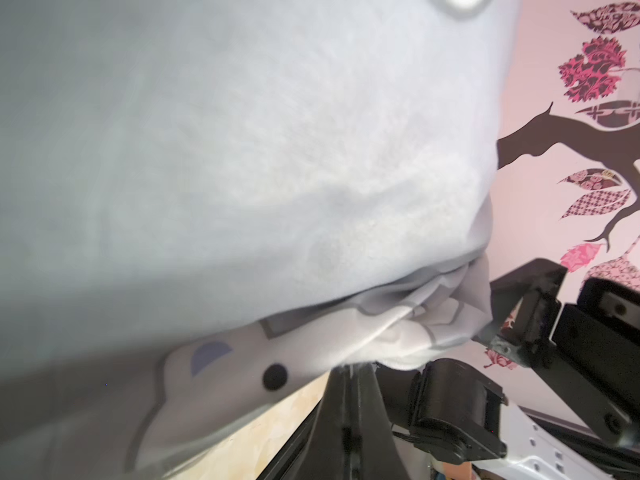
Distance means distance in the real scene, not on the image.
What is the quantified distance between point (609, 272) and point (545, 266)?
432mm

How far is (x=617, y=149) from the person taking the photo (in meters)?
0.371

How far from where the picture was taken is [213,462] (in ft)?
0.619

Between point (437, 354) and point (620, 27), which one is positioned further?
point (620, 27)

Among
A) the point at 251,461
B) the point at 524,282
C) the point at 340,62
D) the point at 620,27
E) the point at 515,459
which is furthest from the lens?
the point at 620,27

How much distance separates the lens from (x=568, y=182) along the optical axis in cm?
41.7

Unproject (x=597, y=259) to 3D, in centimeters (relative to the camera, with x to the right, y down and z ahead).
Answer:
(47.6, 3.1, 41.5)

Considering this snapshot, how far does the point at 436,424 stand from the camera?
10.43 inches

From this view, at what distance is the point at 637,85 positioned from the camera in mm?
345

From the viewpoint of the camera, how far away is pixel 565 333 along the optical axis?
154 mm

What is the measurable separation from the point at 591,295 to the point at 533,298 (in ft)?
0.106

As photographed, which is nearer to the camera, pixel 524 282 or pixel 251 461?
pixel 524 282

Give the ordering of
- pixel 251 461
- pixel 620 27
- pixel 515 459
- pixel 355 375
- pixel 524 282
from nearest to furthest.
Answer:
pixel 355 375 < pixel 524 282 < pixel 251 461 < pixel 515 459 < pixel 620 27

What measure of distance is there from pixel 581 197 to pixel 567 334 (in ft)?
1.331

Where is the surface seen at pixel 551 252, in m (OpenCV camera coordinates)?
(0.427, 0.021, 0.455)

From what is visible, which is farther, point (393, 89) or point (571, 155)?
point (571, 155)

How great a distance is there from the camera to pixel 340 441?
62mm

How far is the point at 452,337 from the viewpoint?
0.088m

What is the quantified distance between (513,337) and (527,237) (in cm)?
41.6

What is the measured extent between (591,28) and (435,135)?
1.843 feet

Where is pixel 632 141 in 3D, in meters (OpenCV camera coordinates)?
(0.474, -0.141, 0.360)

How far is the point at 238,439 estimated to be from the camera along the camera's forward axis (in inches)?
8.05

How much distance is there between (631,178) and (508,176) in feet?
0.541
